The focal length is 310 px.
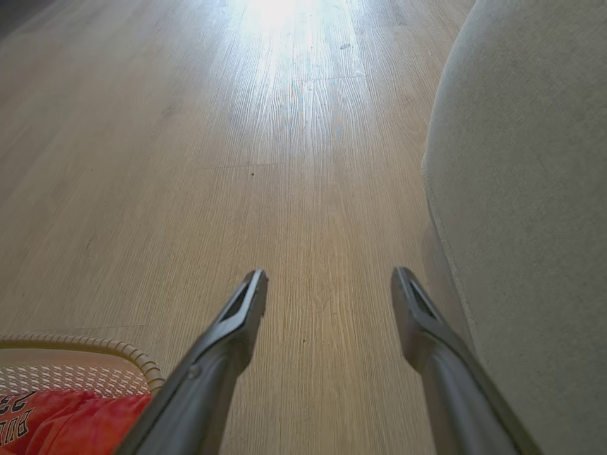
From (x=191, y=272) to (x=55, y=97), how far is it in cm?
77.5

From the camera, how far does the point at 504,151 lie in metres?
0.19

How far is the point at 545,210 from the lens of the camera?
0.517 feet

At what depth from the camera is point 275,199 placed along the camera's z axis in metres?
0.53

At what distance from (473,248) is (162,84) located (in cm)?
87.8

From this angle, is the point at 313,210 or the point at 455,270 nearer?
the point at 455,270

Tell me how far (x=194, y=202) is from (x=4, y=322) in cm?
31.2

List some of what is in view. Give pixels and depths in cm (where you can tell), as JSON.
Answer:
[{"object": "grey seat", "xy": [585, 221], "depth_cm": 13.4}, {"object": "basket", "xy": [47, 344]}]

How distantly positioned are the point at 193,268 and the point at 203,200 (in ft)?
0.45

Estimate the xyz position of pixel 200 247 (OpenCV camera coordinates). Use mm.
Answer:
(-158, 31, 492)

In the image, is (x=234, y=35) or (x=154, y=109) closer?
(x=154, y=109)

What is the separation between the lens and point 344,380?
349mm

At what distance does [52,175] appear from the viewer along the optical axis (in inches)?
25.84

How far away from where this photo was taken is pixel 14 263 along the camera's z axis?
52.6 centimetres

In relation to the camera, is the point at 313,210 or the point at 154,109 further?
the point at 154,109

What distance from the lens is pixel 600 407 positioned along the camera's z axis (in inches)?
4.89

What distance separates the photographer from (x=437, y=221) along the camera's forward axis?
31.1 cm

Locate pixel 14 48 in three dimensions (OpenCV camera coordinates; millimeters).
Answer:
(-1062, -656, 1163)
